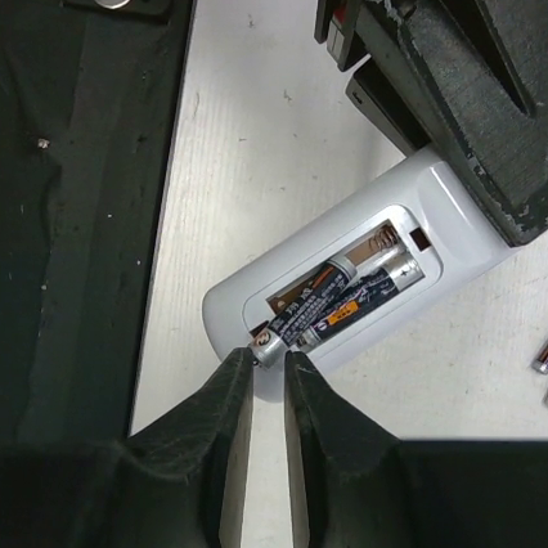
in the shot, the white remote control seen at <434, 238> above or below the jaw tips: above
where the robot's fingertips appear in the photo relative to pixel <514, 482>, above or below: above
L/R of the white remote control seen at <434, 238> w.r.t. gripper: right
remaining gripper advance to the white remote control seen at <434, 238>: 3 cm
